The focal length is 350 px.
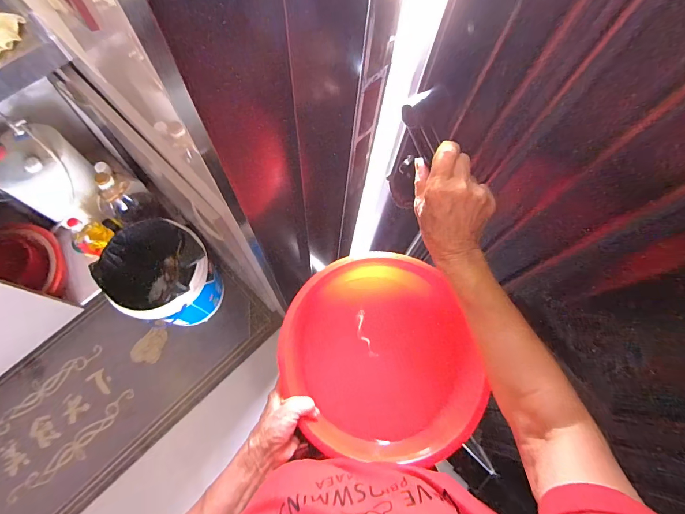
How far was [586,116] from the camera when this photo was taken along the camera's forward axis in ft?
1.03

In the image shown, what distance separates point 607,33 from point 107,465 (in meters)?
1.60

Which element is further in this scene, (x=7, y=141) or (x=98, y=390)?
(x=98, y=390)

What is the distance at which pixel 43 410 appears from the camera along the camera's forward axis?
119.7 cm

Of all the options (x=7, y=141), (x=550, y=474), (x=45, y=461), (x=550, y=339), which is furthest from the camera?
(x=45, y=461)

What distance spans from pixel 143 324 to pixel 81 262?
1.129 feet

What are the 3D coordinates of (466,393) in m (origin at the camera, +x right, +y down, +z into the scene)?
(0.176, 0.194, 0.519)

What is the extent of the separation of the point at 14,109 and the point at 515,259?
1480mm

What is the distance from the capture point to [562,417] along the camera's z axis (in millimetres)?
320

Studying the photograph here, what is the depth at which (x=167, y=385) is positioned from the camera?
4.289 ft

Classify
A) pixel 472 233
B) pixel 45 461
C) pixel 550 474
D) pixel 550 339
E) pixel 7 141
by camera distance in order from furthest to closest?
pixel 45 461 → pixel 7 141 → pixel 550 339 → pixel 472 233 → pixel 550 474

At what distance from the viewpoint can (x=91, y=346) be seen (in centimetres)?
125.9

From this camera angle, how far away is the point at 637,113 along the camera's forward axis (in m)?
0.29

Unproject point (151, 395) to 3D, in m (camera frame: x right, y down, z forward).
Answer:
(-0.704, 0.508, 1.273)

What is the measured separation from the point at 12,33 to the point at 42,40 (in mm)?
44

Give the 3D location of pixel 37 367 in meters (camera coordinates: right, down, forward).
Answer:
(-1.120, 0.404, 1.247)

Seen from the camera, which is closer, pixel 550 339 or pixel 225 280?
pixel 550 339

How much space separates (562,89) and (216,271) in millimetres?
1261

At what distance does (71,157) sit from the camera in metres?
1.12

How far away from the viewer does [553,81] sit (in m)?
0.30

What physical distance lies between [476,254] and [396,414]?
289 millimetres

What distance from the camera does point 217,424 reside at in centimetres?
127.2

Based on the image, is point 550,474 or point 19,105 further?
point 19,105
